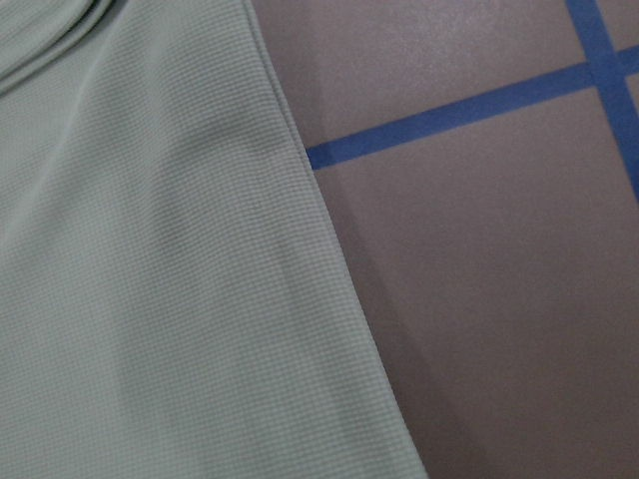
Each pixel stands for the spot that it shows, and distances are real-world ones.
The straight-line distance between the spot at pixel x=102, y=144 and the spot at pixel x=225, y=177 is 2.4 inches.
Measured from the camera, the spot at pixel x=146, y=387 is 7.4 inches away.
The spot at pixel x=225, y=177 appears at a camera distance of 7.5 inches.
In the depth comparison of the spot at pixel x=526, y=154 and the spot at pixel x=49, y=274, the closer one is the spot at pixel x=526, y=154.
